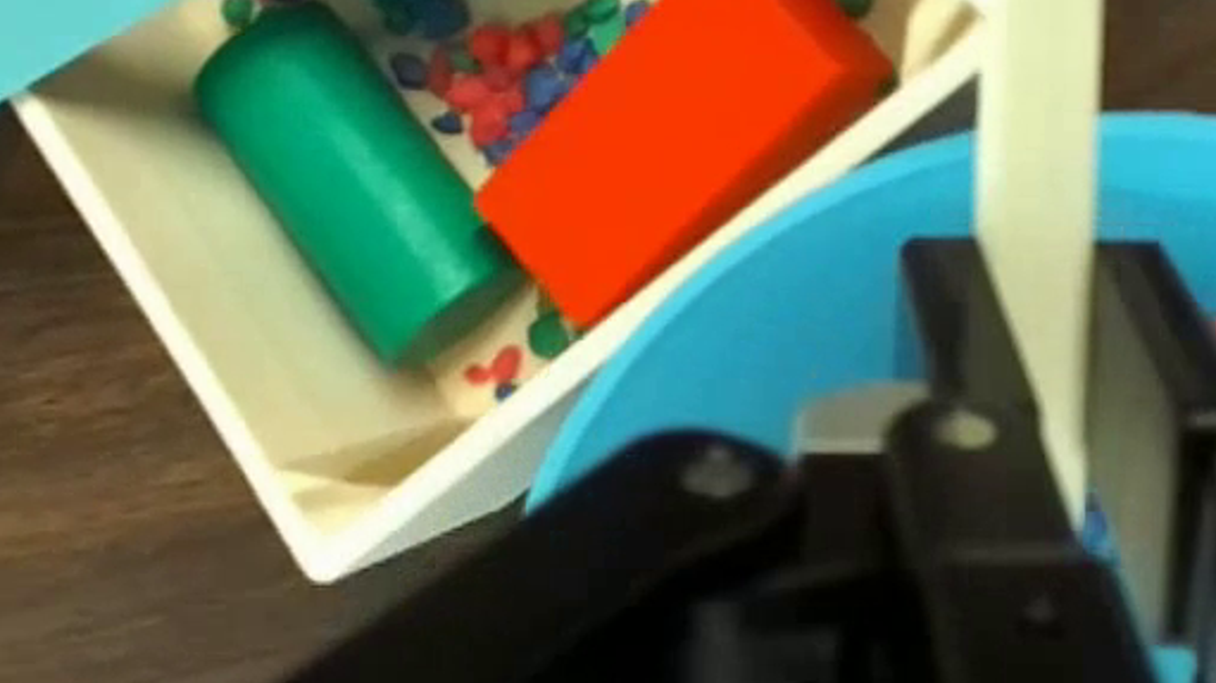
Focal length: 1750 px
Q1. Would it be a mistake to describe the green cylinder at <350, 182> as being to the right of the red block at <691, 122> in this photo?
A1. Yes

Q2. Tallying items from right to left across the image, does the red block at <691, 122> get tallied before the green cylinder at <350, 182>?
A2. Yes

